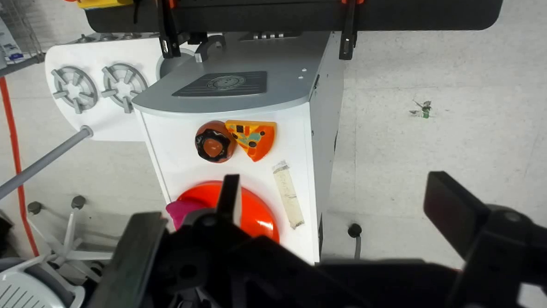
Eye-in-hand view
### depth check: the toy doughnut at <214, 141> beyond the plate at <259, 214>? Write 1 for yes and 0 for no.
0

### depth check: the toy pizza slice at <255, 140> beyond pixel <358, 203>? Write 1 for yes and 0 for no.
0

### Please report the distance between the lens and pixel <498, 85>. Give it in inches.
43.9 inches

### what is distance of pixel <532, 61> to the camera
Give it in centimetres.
105.7 centimetres

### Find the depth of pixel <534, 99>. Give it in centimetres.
111.2 centimetres

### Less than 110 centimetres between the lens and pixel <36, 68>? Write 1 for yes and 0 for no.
0

